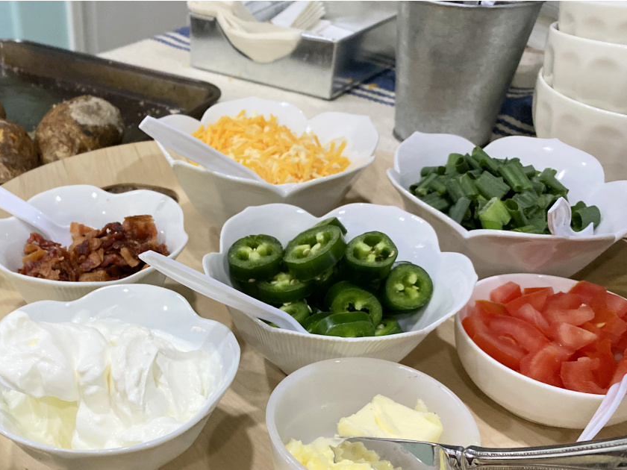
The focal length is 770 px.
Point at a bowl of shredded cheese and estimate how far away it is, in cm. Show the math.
Pixel: (272, 157)
Endpoints: (166, 160), (375, 148)
Apparent span = √((375 − 166)² + (160 − 148)²) = 209 px
Actual span ≈ 13.9 cm
Depth = focal length × actual span ÷ apparent span = 770 × 13.9 ÷ 209 = 51.2 cm
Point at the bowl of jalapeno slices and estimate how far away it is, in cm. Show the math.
Pixel: (340, 281)
Endpoints: (203, 265), (469, 292)
Apparent span = √((469 − 203)² + (292 − 265)²) = 267 px
Actual span ≈ 14.2 cm
Depth = focal length × actual span ÷ apparent span = 770 × 14.2 ÷ 267 = 41.0 cm
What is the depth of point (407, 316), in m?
0.416
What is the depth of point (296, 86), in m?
0.738
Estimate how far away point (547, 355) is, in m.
0.364
